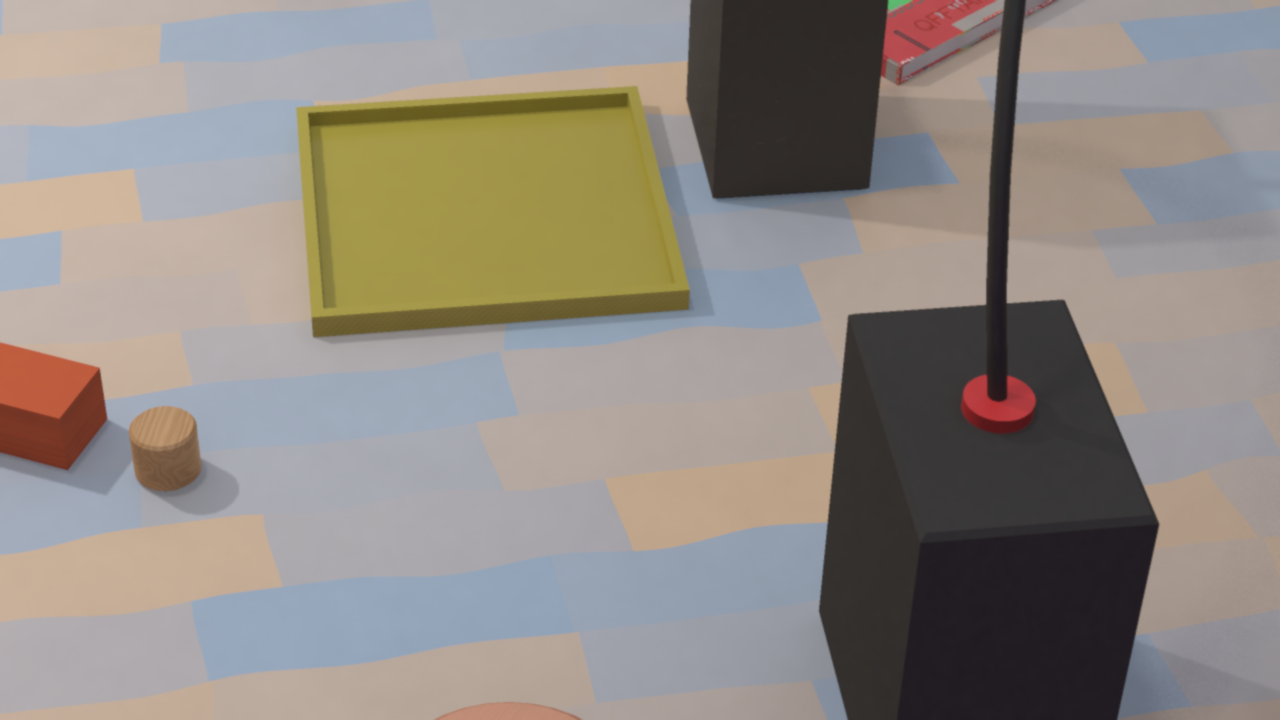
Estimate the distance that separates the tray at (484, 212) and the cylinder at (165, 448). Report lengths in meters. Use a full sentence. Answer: The tray at (484, 212) and the cylinder at (165, 448) sit about 0.205 metres from each other.
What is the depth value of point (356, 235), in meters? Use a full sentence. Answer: Measured from the camera, point (356, 235) is 1.056 metres away.
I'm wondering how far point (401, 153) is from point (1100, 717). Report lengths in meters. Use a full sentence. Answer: Going straight from point (1100, 717) to point (401, 153) covers 0.447 metres.
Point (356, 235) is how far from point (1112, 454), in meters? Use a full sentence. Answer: Measured point to point, point (1112, 454) and point (356, 235) are 0.405 metres apart.
